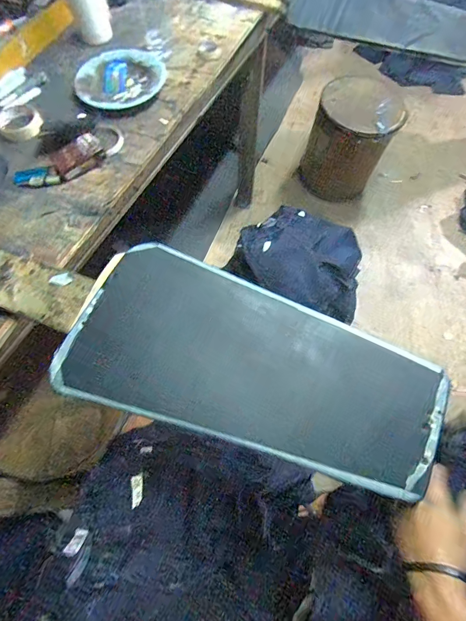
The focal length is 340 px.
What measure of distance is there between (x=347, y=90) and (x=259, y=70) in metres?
0.55

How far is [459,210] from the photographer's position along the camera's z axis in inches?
67.80

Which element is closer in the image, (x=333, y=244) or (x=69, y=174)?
(x=69, y=174)

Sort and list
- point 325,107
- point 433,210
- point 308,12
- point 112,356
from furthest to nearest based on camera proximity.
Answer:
point 433,210 → point 325,107 → point 308,12 → point 112,356

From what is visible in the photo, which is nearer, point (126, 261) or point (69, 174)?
point (126, 261)

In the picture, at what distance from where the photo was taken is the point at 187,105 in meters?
0.76

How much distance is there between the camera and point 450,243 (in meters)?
1.68

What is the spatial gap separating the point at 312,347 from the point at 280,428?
11.9cm

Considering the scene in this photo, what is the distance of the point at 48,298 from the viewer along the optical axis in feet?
1.73

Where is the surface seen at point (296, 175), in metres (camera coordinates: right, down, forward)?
(0.310, -0.657, 1.658)

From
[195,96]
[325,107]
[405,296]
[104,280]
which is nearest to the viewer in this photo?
[104,280]

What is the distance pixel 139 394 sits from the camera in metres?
0.45

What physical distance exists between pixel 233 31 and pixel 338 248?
2.328 ft

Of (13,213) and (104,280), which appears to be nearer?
(104,280)

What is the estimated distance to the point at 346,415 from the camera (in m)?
0.45

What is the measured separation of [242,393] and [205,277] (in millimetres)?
185

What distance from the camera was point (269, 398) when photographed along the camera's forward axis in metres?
0.46

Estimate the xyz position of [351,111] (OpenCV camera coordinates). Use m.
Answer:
(0.503, -0.843, 1.447)

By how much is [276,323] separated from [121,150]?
503 millimetres

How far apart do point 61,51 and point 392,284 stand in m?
1.48

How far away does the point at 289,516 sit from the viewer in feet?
2.33

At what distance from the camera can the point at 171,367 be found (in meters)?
0.47

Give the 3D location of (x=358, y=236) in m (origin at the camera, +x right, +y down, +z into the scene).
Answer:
(0.620, -0.366, 1.679)
